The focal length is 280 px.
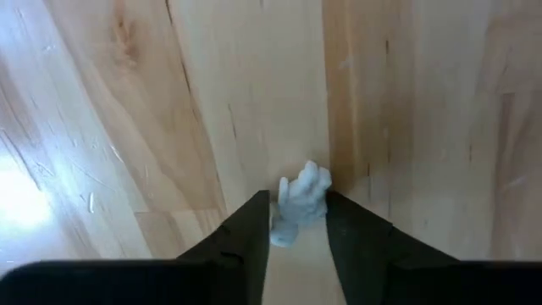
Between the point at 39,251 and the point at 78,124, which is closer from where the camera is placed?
the point at 78,124

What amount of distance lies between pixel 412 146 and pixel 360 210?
31mm

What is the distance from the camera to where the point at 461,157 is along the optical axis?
0.314 feet

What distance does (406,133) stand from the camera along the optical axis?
3.68 inches

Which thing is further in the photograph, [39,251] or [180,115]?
[39,251]

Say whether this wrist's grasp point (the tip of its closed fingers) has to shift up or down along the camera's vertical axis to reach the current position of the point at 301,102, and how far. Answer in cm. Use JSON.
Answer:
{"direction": "up", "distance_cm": 3.7}

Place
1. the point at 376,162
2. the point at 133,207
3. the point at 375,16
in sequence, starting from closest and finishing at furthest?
1. the point at 375,16
2. the point at 376,162
3. the point at 133,207

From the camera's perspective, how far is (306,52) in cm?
8.5

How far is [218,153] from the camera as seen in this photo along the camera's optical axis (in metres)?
0.104

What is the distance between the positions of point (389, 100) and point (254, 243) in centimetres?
6.2

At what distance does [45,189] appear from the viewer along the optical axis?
120 mm

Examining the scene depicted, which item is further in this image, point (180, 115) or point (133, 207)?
point (133, 207)

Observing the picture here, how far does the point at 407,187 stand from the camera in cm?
10.3

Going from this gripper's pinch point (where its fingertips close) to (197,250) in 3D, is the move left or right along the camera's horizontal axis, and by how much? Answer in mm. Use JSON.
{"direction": "left", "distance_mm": 27}

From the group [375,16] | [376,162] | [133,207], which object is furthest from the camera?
[133,207]

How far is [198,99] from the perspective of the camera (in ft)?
0.312

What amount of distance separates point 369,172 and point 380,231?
3.4cm

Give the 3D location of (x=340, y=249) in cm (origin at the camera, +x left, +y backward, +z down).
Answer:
(-2.2, -8.9, 3.1)

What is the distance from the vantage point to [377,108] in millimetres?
91

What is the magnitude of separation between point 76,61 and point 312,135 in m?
0.085

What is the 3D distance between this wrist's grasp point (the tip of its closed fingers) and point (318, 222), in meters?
0.013

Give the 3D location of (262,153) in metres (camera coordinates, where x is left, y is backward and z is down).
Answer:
(0.004, -0.102, 0.000)

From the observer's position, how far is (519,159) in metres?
0.094

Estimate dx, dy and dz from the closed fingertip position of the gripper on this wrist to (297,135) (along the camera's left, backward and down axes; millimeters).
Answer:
(2, 12, -26)

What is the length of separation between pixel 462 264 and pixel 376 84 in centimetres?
6.1

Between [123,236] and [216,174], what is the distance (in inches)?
2.40

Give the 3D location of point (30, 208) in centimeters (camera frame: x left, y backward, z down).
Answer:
(11.3, -12.6, 2.5)
